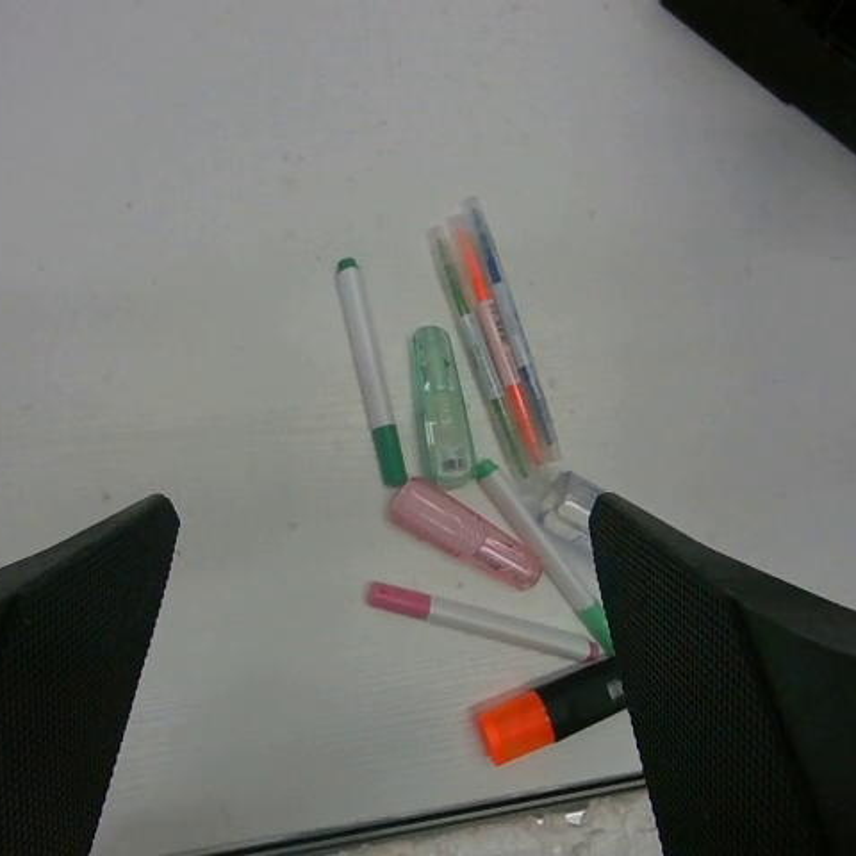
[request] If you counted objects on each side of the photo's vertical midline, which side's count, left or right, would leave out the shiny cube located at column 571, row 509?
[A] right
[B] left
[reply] B
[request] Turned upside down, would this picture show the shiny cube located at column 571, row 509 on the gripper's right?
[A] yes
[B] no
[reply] B
